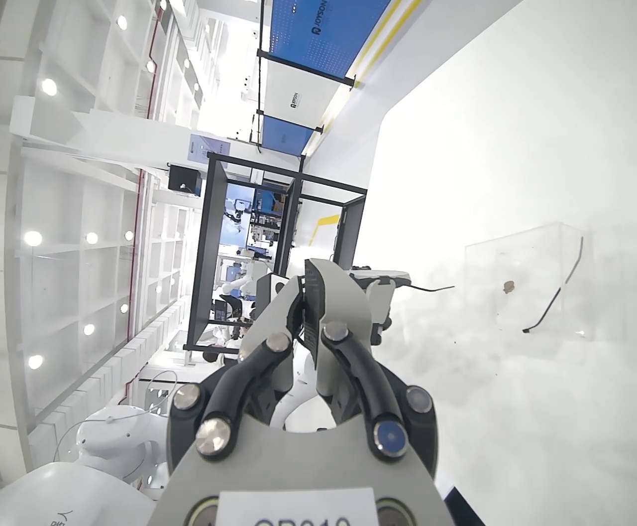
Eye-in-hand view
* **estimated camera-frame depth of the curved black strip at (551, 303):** 0.21 m
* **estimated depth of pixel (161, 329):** 4.96 m
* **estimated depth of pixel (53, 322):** 2.90 m
